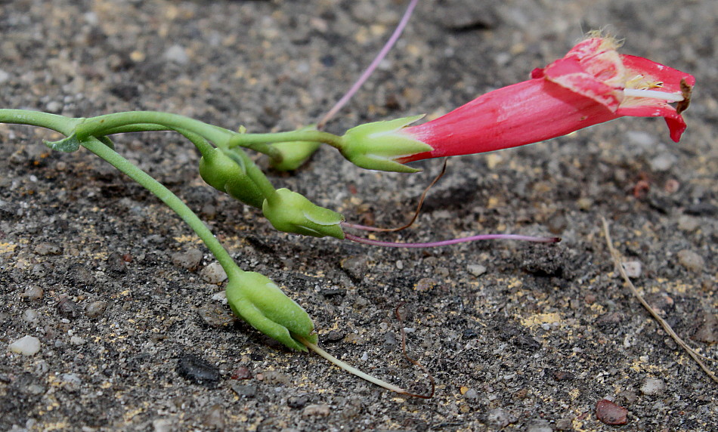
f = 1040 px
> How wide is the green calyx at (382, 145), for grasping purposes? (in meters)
0.006m
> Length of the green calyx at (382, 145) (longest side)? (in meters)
0.011m
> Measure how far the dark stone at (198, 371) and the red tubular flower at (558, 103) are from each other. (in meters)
0.054m
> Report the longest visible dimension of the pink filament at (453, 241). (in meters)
0.028m
